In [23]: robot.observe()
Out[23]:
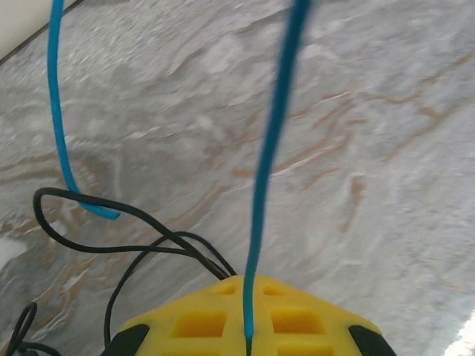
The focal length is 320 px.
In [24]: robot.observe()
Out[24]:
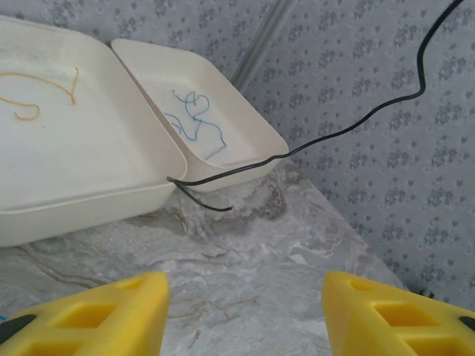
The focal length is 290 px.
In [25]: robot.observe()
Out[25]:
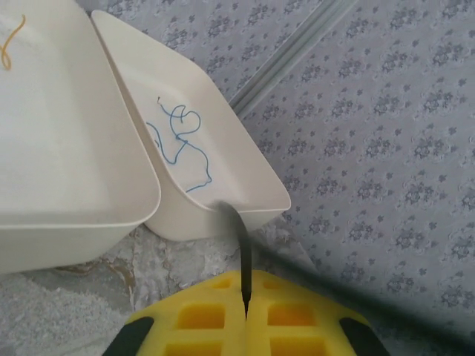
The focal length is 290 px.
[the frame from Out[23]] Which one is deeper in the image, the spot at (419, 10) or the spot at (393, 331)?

The spot at (419, 10)

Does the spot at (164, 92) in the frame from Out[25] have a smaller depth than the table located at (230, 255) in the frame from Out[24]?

No

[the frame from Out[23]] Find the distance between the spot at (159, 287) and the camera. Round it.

~12 cm

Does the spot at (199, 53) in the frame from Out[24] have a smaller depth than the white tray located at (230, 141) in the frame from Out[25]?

No

